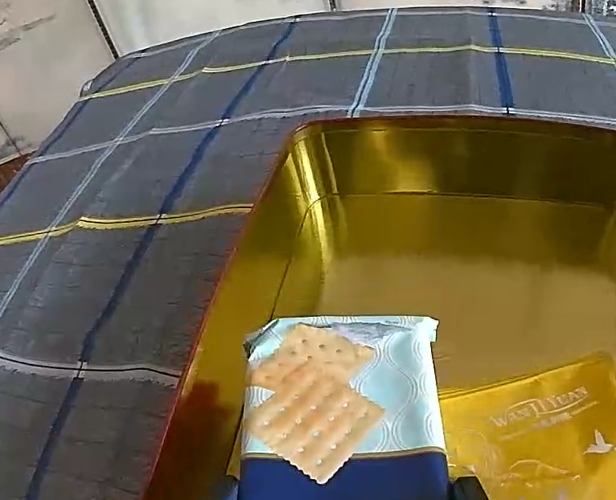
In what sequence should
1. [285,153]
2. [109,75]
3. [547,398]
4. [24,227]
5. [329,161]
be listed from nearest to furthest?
[547,398], [285,153], [329,161], [24,227], [109,75]

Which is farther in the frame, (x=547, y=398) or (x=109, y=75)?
(x=109, y=75)

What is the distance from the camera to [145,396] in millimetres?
203

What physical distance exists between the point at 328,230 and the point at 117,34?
1.00 meters

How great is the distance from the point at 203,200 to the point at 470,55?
0.25m

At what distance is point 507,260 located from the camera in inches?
8.33

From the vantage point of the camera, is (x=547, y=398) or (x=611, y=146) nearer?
(x=547, y=398)

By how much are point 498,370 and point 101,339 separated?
18.9cm

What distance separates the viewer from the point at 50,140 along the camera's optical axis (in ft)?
1.50

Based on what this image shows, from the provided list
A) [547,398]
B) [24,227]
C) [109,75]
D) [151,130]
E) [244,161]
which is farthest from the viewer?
[109,75]

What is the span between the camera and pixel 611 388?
122mm

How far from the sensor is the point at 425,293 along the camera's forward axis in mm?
209

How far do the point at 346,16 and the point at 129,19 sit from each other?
697mm

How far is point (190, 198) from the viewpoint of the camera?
30.2 cm

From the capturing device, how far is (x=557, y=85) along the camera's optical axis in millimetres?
320

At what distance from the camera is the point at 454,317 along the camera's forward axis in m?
0.20

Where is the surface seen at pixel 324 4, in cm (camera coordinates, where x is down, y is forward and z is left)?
(-51.5, 94.0, -2.4)

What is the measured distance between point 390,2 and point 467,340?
906mm

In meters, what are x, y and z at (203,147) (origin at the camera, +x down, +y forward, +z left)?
(-0.075, 0.345, 0.074)

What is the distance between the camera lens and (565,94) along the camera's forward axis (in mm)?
309

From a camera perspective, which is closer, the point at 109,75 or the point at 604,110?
the point at 604,110

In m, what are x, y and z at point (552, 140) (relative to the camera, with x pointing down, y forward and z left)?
(-0.055, 0.204, -0.109)

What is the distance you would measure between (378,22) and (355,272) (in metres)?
0.34
